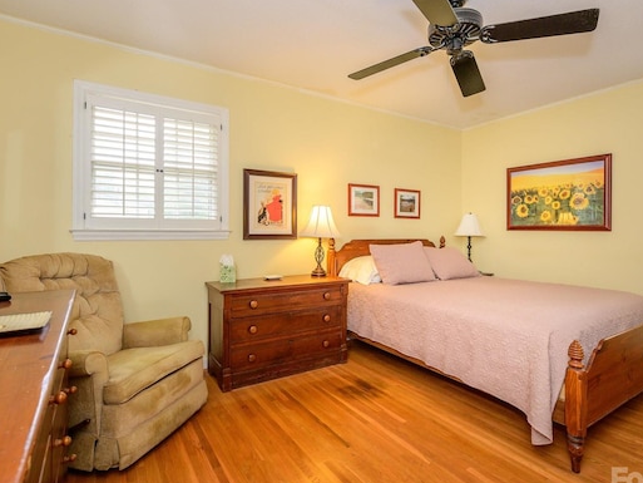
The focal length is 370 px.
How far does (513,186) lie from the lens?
4.29 m

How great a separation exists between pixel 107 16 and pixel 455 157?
13.2 ft

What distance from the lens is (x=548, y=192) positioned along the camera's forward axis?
396 cm

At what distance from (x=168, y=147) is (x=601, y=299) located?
11.6 feet

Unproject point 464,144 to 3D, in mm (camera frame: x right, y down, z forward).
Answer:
(1951, -1312, 4906)

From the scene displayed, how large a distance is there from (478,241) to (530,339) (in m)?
2.97

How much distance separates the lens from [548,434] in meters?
1.88

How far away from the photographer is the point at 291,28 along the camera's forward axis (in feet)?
8.43

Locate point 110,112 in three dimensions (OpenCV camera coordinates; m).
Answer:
(-1.58, -0.98, 2.87)

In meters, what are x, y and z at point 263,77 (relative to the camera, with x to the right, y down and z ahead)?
(-0.52, -1.50, 3.40)

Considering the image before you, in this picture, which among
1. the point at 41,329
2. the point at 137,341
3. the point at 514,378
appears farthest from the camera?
the point at 137,341

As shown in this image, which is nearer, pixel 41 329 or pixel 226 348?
pixel 41 329

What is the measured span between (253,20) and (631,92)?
3.47 metres

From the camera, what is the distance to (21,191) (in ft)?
8.57

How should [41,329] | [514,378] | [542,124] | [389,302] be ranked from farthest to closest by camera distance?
[542,124], [389,302], [514,378], [41,329]

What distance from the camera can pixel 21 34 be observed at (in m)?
2.61

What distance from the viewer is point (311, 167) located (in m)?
3.74

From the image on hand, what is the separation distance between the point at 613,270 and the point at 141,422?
414 centimetres

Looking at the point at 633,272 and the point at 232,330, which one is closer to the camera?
the point at 232,330

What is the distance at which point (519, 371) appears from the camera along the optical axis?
6.64ft

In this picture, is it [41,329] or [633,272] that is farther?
[633,272]

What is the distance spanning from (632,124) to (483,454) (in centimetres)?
333

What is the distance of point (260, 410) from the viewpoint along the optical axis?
251 cm
